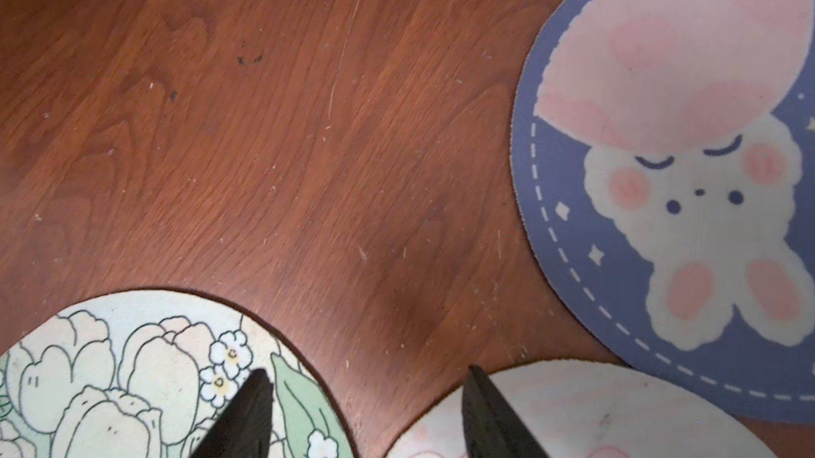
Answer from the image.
<question>Calculate the gripper-frame translation, excluding approach, that aligns the gripper with the pale pink coaster at pixel (605, 432). Use m.</question>
<answer>0.083 m to the right, 0.048 m down.</answer>
<question>Gripper needs to face the tulip coaster at pixel (129, 416). What's the shift across and up/down in m?</question>
<answer>0.096 m to the left, 0.058 m down.</answer>
<question>Depth to the pale pink coaster at pixel (605, 432), please. Use m.</question>
<answer>Around 0.134 m.</answer>
<question>How far must I push the gripper forward so the fingertips line up with the tulip coaster at pixel (129, 416) in m?</question>
<answer>Around 0.030 m.</answer>
